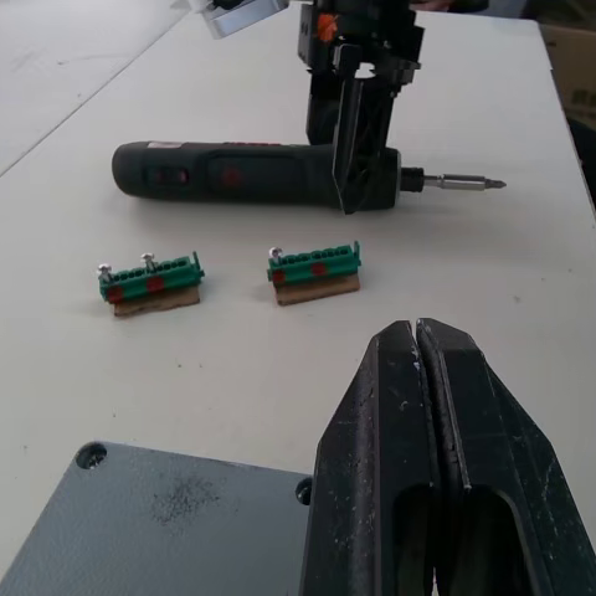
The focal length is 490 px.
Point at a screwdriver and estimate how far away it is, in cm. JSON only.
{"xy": [236, 173], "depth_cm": 27.8}
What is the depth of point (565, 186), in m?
0.338
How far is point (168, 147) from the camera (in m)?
0.282
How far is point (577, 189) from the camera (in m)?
0.338
